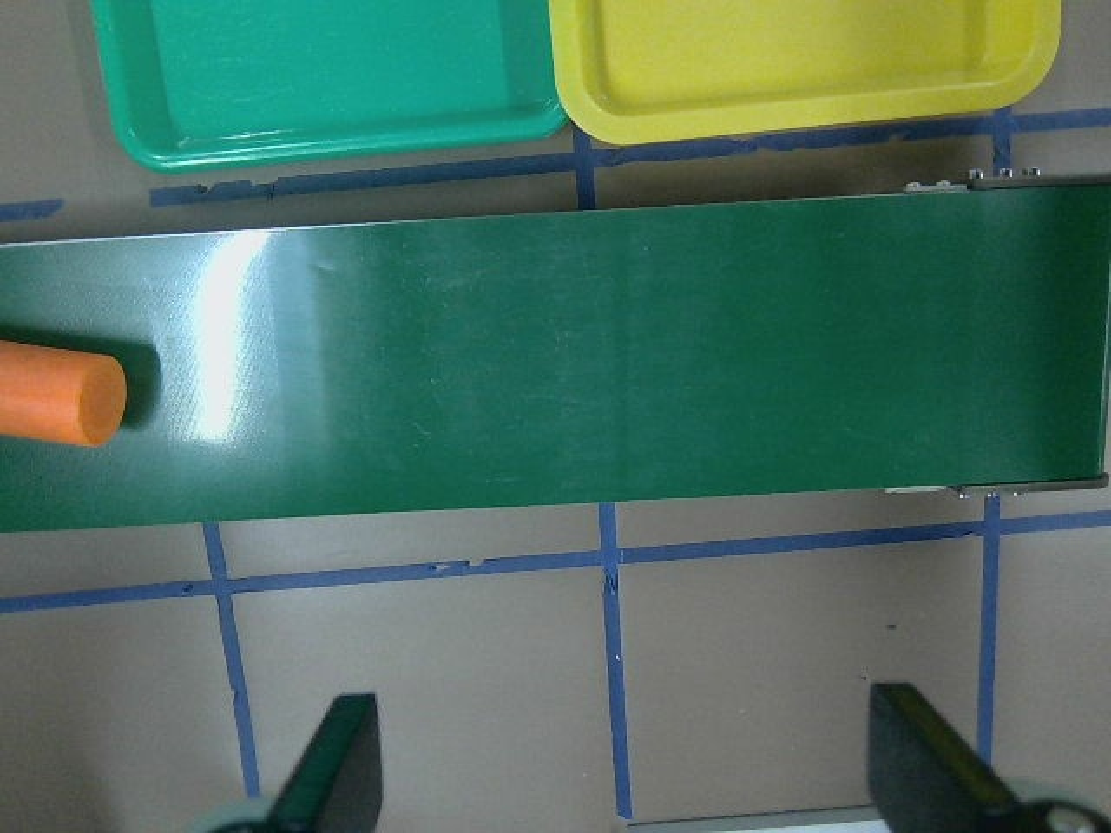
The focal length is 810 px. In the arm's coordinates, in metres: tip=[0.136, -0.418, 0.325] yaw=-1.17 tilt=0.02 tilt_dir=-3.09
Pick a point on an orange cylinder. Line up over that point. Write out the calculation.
Orange cylinder: pixel (59, 394)
Going straight down, the gripper lands at: (587, 462)
Gap right in the image ~ -0.254 m
Gap up in the image ~ 0.044 m
Image right, in the arm's axes = (cos(yaw), sin(yaw)) = (cos(-1.17), sin(-1.17)) = (0.390, -0.921)
Image up, in the arm's axes = (-sin(yaw), cos(yaw)) = (0.921, 0.390)
Move = gap right * image right + gap up * image up = -0.254 * (0.390, -0.921) + 0.044 * (0.921, 0.390) = (-0.059, 0.251) m
Target = tip + move = (0.136, -0.418) + (-0.059, 0.251) = (0.077, -0.167) m
Length of the move = sqrt((-0.059)**2 + 0.251**2) = 0.258 m
Already lined up (within 0.02 m)? 0.258 >= 0.02, so no
